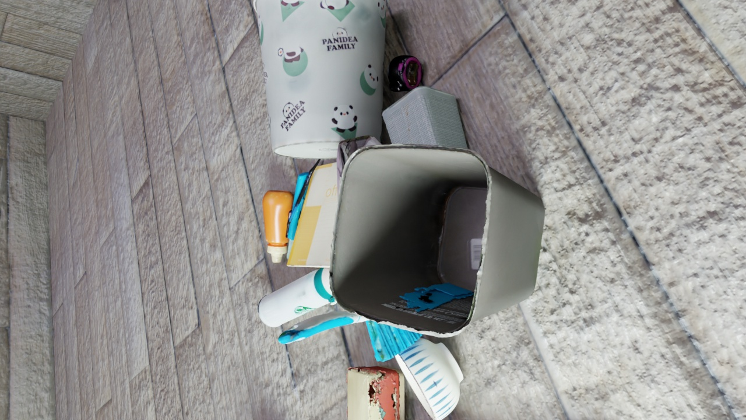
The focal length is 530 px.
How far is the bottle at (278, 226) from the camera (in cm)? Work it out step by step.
Edge pixels: (277, 190), (277, 263)
Actual size across the view ≈ 15.0 cm
Size in the image = 263 − 190 = 73 px
Distance from the camera = focal length × actual size ÷ size in the image = 530 × 15.0 ÷ 73 = 108.9 cm
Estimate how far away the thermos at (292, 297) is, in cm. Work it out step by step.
Edge pixels: (258, 314), (330, 285)
Actual size across the view ≈ 14.5 cm
Size in the image = √((330 − 258)² + (314 − 285)²) = 78 px
Distance from the camera = focal length × actual size ÷ size in the image = 530 × 14.5 ÷ 78 = 98.5 cm
